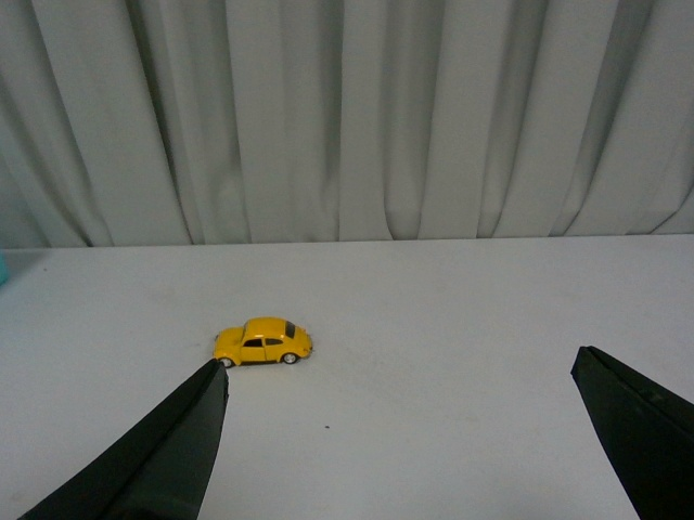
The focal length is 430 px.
Robot, how far forward along the gripper's pointing direction is the toy at (268, 340) from your fingertips?
=> ~10.4 inches
How much left-right adjustment before the fingers are lined up with the toy at (268, 340)?
=> 3.5 inches to the left
